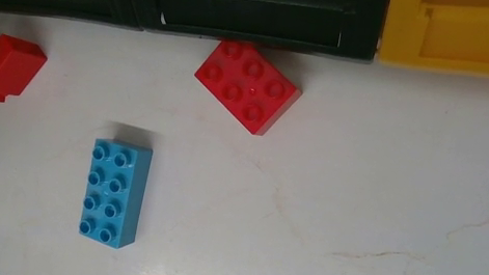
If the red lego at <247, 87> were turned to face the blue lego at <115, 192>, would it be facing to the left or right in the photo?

left

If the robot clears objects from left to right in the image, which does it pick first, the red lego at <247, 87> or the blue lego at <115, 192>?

the blue lego

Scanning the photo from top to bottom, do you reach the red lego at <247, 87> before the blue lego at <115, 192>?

yes

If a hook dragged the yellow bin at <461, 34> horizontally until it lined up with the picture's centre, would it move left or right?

left

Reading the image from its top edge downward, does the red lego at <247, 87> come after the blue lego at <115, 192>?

no

